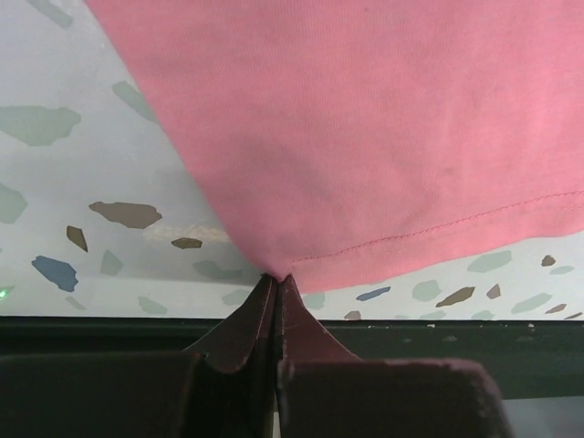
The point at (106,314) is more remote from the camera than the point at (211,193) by 0.04 m.
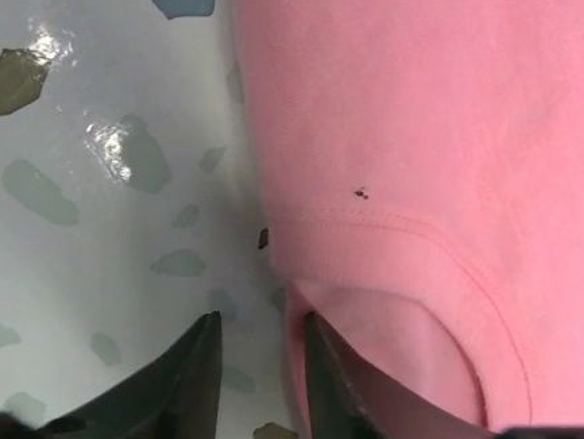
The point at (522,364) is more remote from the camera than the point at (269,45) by 0.04 m.
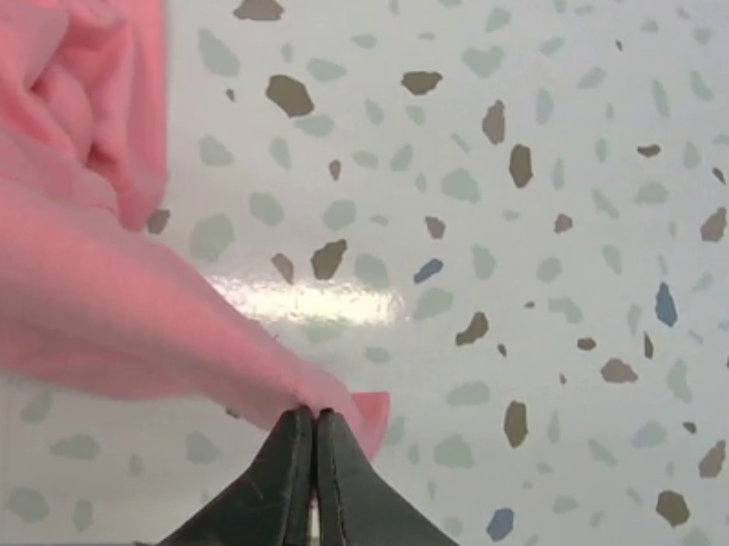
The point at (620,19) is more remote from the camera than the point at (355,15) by 0.05 m.
